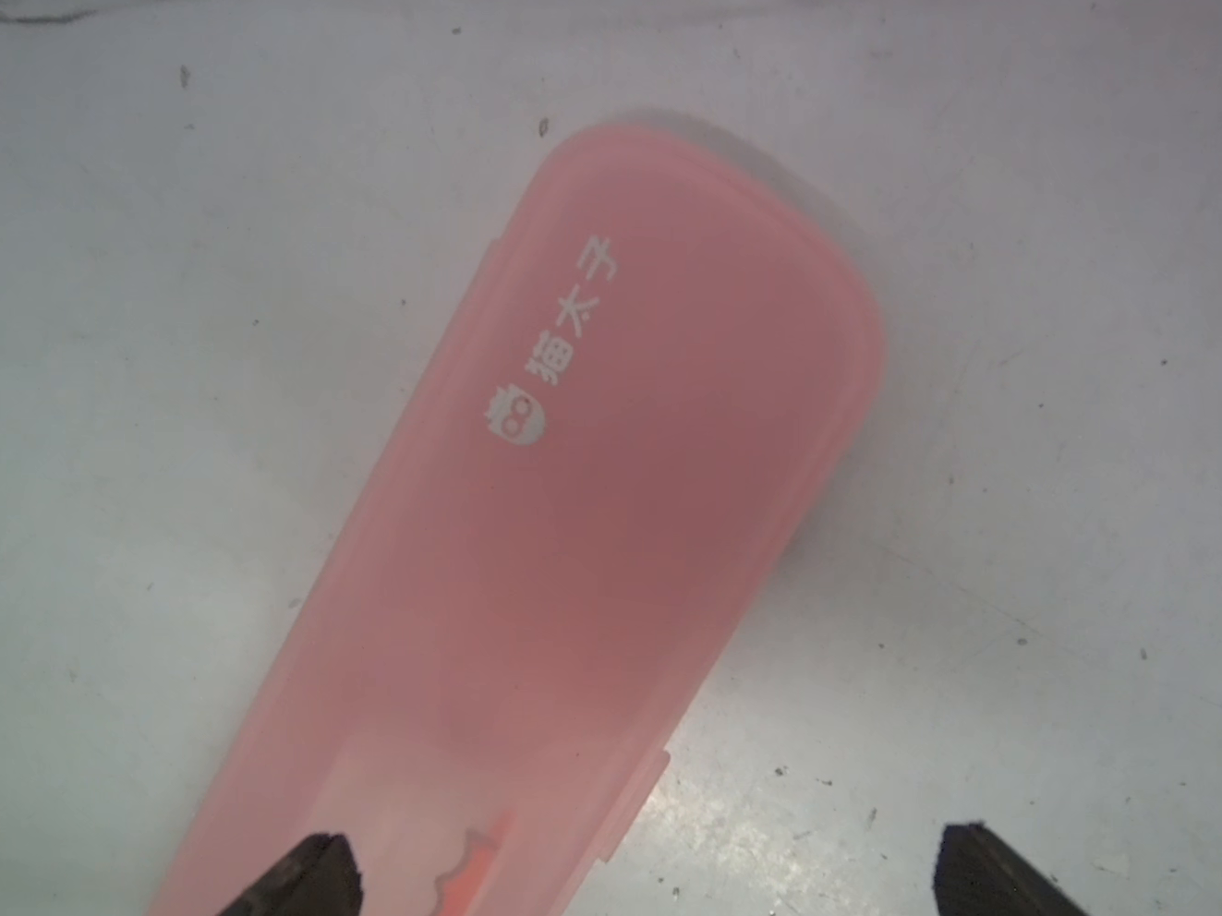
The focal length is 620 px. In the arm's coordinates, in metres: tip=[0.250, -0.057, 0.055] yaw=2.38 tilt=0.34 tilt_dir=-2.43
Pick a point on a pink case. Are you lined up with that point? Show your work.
Pink case: at (631, 417)
Going straight down, the gripper lands at: (616, 725)
Error right in the image ~ 0.004 m
Error up in the image ~ 0.061 m
Image right, in the arm's axes = (cos(yaw), sin(yaw)) = (cos(2.38), sin(2.38)) = (-0.724, 0.690)
Image up, in the arm's axes = (-sin(yaw), cos(yaw)) = (-0.690, -0.724)
Move = error right * image right + error up * image up = 0.004 * (-0.724, 0.690) + 0.061 * (-0.690, -0.724) = (-0.045, -0.041) m
New position = tip + move = (0.250, -0.057) + (-0.045, -0.041) = (0.205, -0.098) m
Distance to move = sqrt((-0.045)**2 + (-0.041)**2) = 0.061 m
Lined up (within 0.02 m)? 0.061 >= 0.02, so no
